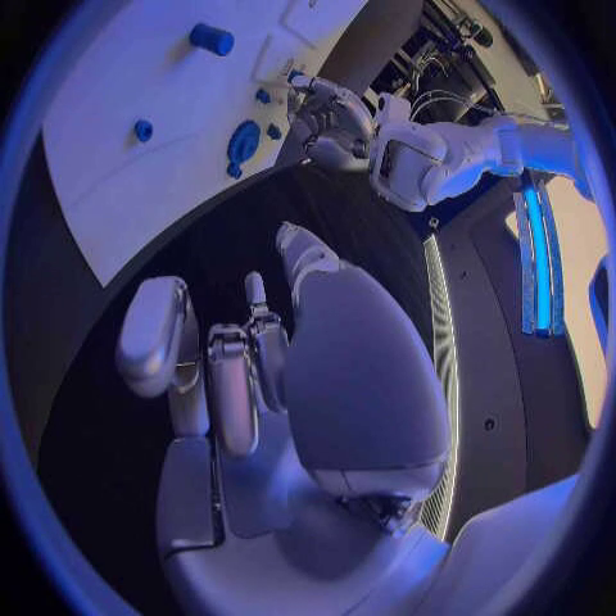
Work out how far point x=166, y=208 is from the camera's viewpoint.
approximately 174 millimeters
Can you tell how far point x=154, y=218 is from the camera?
approximately 164 millimeters
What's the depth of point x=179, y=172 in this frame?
approximately 154 millimeters
